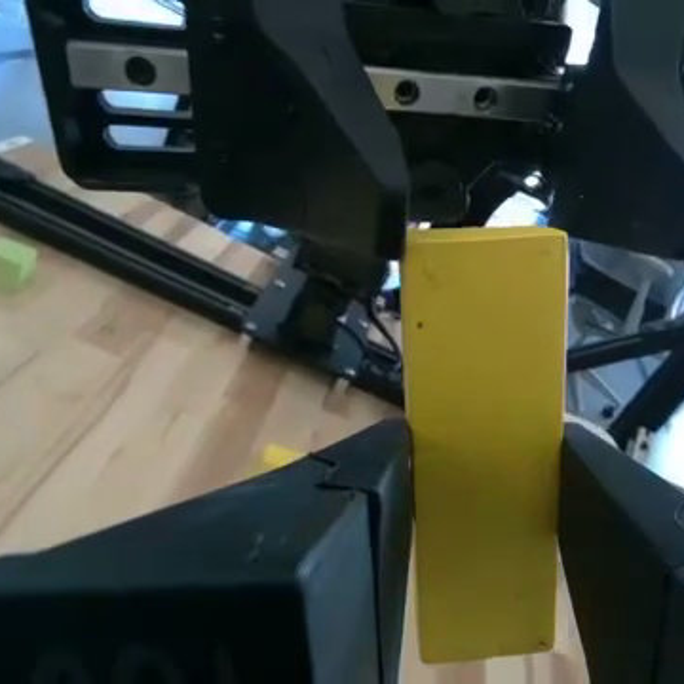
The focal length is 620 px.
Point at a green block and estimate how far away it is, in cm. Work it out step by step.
Position in the image: (8, 255)
Edges: (0, 291), (16, 242)
Apparent span = sqrt((16 - 0)^2 + (291 - 242)^2) = 52 px
Real span: about 4.4 cm
Depth = focal length * real span / apparent span = 620 * 4.4 / 52 = 52.5 cm
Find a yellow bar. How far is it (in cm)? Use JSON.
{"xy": [485, 276], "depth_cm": 9.5}
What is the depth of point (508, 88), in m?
0.152
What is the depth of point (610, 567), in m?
0.074
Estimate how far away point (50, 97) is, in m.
0.132
